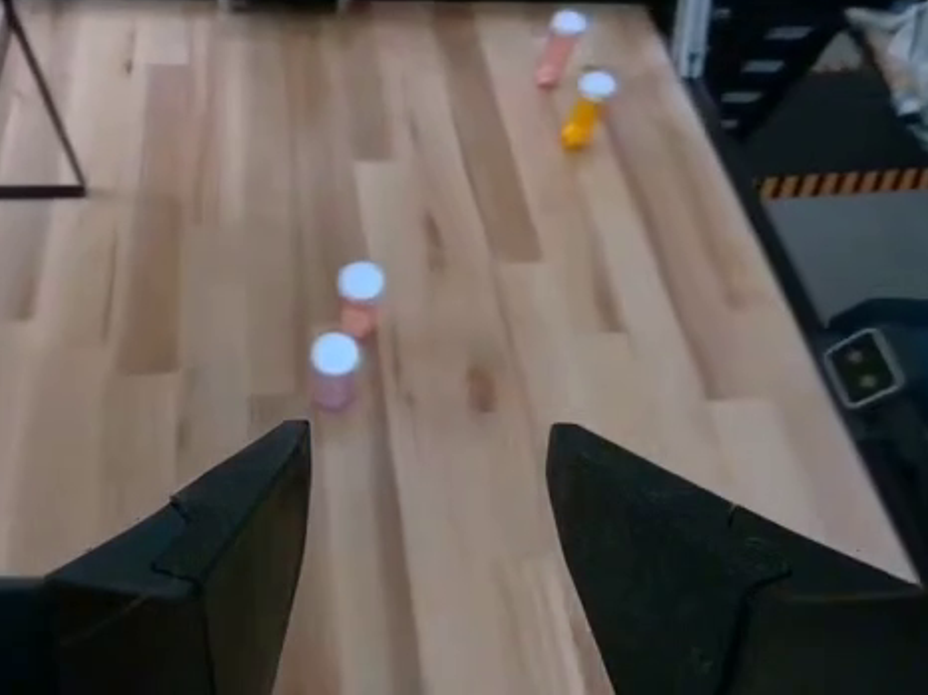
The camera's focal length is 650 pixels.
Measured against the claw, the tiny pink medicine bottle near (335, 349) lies left.
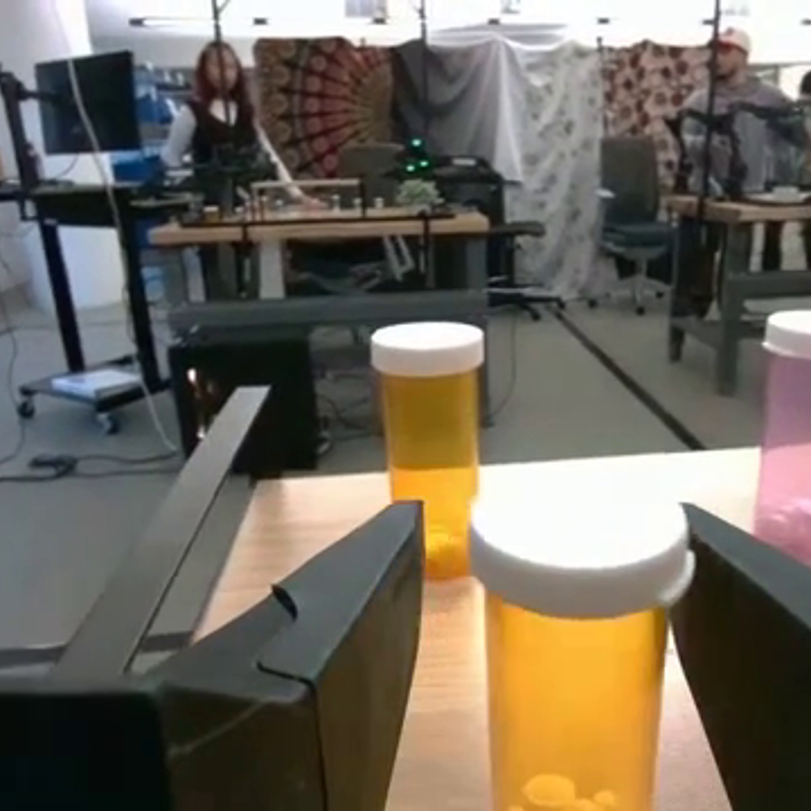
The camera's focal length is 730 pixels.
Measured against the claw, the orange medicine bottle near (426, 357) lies left.
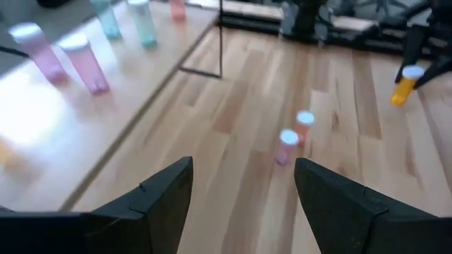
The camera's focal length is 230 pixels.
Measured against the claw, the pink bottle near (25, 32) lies left.
